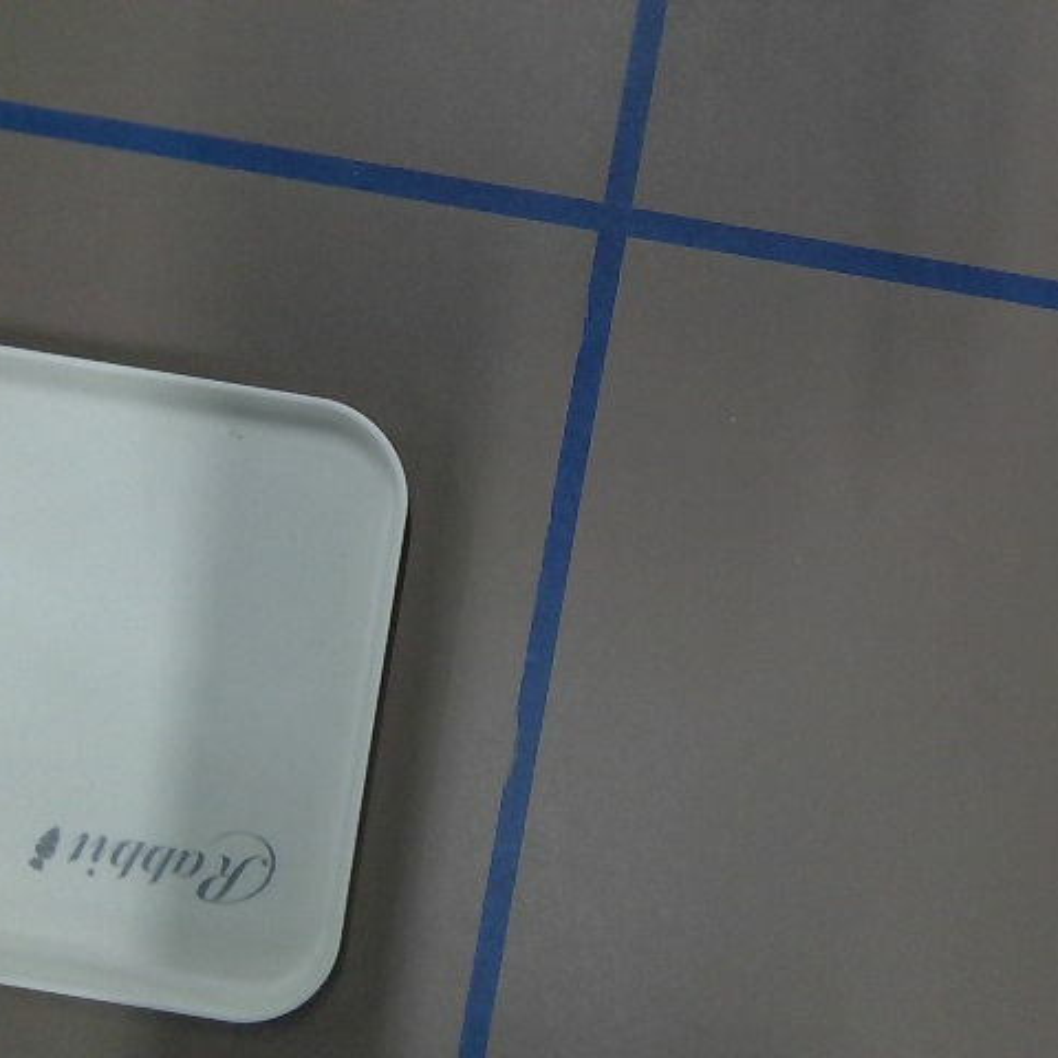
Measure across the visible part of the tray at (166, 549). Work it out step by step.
Actual size: about 22.6 cm
Edge pixels: (69, 992), (166, 376)
Size in pixels = sqrt((166 - 69)^2 + (992 - 376)^2) = 624 px
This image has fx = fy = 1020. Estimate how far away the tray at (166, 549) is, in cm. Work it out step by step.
Distance from the camera = focal length * actual size / size in pixels = 1020 * 22.6 / 624 = 36.9 cm
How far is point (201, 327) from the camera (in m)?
0.363
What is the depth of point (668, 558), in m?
0.370
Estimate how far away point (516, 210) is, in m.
0.362
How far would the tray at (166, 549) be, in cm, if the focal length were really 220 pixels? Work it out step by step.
Distance from the camera = focal length * actual size / size in pixels = 220 * 22.6 / 624 = 8.0 cm
